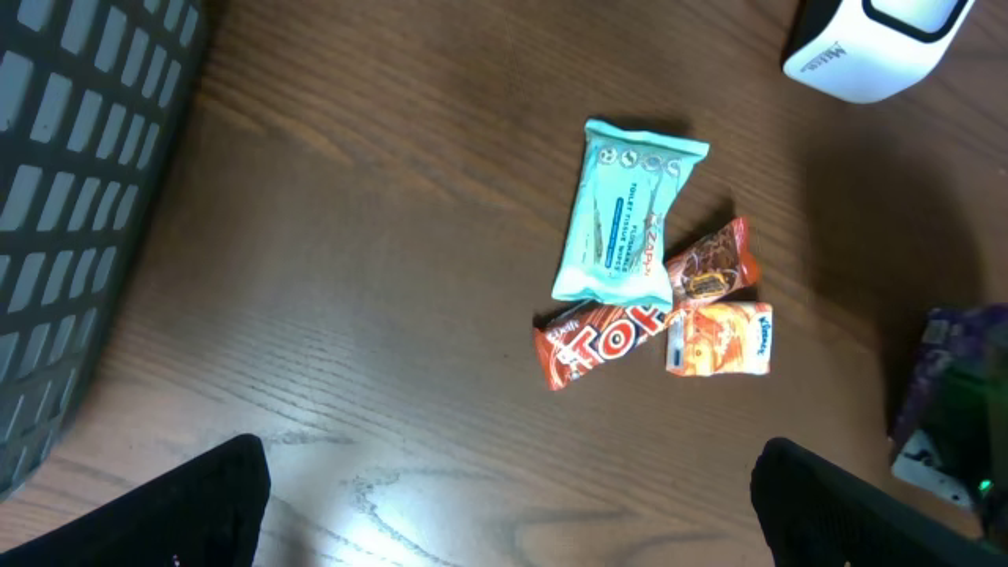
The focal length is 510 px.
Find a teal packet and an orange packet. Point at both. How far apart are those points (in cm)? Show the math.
Teal packet: pixel (638, 163), depth ≈ 34.6 cm
Orange packet: pixel (718, 331), depth ≈ 37.1 cm
Difference across the image ≈ 13.3 cm
Depth difference = 37.1 - 34.6 = 2.5 cm
Distance = √(difference across the image² + depth difference²) = √(13.3² + 2.5²) = 13.5 cm
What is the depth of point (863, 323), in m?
0.428
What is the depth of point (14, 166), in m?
0.202
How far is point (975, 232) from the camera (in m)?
0.442
